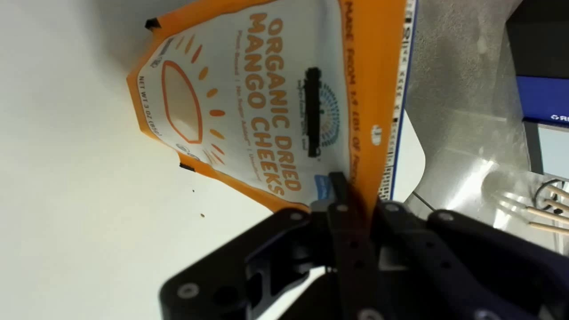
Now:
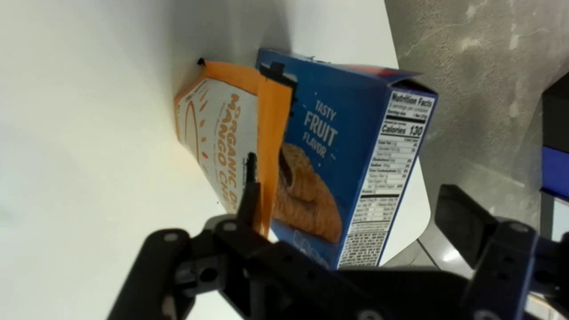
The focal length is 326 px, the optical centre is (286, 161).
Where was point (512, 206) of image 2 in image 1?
[499, 142]
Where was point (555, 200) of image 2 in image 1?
[539, 126]
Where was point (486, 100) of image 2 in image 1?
[454, 42]
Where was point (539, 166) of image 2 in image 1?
[517, 96]
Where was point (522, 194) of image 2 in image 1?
[506, 129]
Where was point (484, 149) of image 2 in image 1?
[461, 91]
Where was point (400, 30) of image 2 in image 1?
out of view
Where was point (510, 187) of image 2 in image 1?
[494, 123]
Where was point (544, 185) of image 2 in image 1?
[525, 114]
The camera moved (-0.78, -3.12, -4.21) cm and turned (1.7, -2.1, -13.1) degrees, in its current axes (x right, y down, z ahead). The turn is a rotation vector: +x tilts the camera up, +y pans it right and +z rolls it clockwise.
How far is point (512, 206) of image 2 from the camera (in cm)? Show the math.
Match in image 1: (499, 142)
Lens distortion: small
Without the rotation = (499, 142) rotated by (-1.7, 2.1, 13.1) degrees = (514, 203)
Shift in y = 203 - 206 = -3 px, too small to triangulate
Estimated depth ≈ 245.6 cm
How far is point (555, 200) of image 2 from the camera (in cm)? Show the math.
Match in image 1: (539, 126)
Lens distortion: small
Without the rotation = (539, 126) rotated by (-1.7, 2.1, 13.1) degrees = (559, 196)
Shift in x = 559 - 555 = 4 px, too small to triangulate
Estimated depth ≈ 243.1 cm
